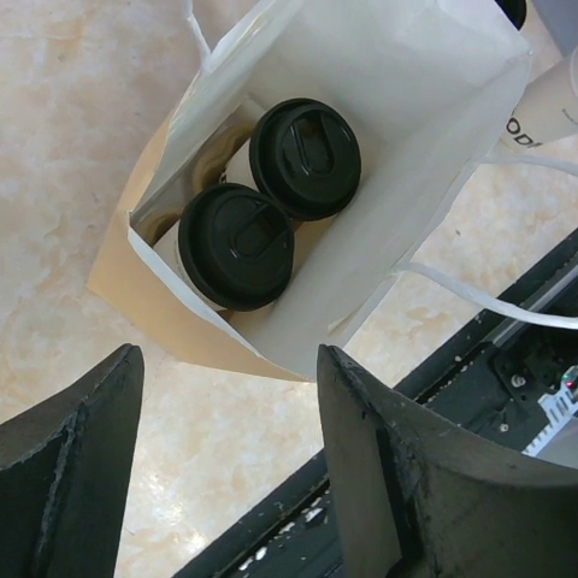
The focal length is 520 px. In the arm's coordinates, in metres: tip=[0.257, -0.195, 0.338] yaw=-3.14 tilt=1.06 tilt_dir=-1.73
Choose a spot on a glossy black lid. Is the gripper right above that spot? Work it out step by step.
Glossy black lid: at (236, 235)
Where the gripper would land: (127, 371)
Error right in the image ≈ 0.053 m
Error up in the image ≈ 0.086 m
Image right, in the arm's axes = (cos(yaw), sin(yaw)) = (cos(-3.14), sin(-3.14)) = (-1.000, -0.002)
Image up, in the arm's axes = (-sin(yaw), cos(yaw)) = (0.002, -1.000)
Move = error right * image right + error up * image up = 0.053 * (-1.000, -0.002) + 0.086 * (0.002, -1.000) = (-0.053, -0.086) m
Goal = tip + move = (0.257, -0.195) + (-0.053, -0.086) = (0.204, -0.281) m
Distance to move = sqrt((-0.053)^2 + (-0.086)^2) = 0.101 m
Lined up (within 0.02 m)? 0.101 >= 0.02, so no
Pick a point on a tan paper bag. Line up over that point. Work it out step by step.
Tan paper bag: at (413, 63)
Where the gripper would land: (127, 371)
Error right in the image ≈ 0.144 m
Error up in the image ≈ 0.184 m
Image right, in the arm's axes = (cos(yaw), sin(yaw)) = (cos(-3.14), sin(-3.14)) = (-1.000, -0.002)
Image up, in the arm's axes = (-sin(yaw), cos(yaw)) = (0.002, -1.000)
Move = error right * image right + error up * image up = 0.144 * (-1.000, -0.002) + 0.184 * (0.002, -1.000) = (-0.144, -0.184) m
Goal = tip + move = (0.257, -0.195) + (-0.144, -0.184) = (0.113, -0.379) m
Distance to move = sqrt((-0.144)^2 + (-0.184)^2) = 0.234 m
Already lined up (within 0.02 m)? 0.234 >= 0.02, so no
